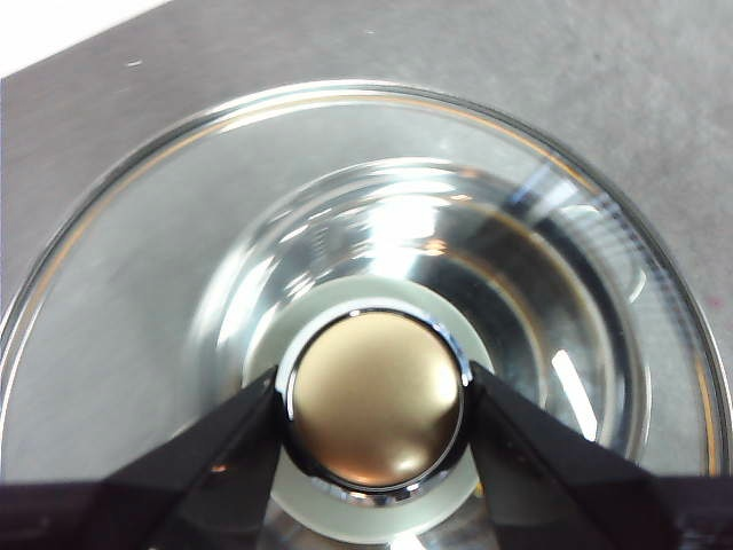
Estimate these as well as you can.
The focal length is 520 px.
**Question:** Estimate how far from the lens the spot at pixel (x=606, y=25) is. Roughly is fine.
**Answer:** about 55 centimetres

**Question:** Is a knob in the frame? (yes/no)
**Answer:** yes

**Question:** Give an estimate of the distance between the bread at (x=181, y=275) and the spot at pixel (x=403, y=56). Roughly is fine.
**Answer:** No bread in view, so I can't say.

